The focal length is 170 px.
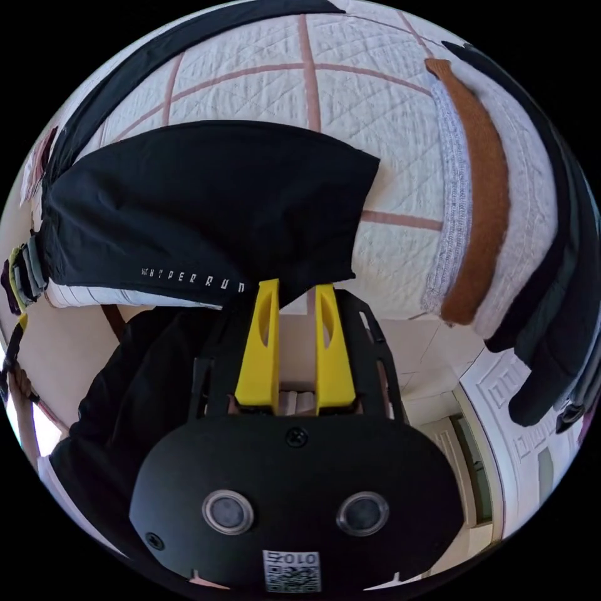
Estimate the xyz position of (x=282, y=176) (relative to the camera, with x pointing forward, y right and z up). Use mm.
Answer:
(144, -20, 126)

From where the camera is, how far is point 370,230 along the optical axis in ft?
0.557

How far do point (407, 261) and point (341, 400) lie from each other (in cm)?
18.7

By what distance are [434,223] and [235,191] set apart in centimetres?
22.3

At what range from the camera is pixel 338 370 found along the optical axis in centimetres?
7.0

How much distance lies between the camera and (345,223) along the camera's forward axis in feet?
0.546

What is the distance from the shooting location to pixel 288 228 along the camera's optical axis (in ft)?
0.559

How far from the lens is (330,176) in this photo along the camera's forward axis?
142 mm

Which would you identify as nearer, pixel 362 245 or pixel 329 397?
pixel 329 397

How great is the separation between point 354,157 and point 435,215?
11.2cm

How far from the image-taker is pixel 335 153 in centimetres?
12.9

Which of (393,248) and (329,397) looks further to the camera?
(393,248)

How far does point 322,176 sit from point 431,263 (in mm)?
164

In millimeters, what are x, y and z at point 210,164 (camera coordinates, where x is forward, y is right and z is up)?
(131, -95, 146)

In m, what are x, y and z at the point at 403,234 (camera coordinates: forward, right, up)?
(0.167, 0.114, 0.080)

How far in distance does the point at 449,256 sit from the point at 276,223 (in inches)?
7.64

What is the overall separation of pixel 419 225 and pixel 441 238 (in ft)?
0.105

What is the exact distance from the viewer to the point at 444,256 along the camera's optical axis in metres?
0.155

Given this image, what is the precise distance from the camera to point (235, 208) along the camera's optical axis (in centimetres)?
16.0

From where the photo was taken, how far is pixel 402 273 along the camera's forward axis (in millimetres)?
192
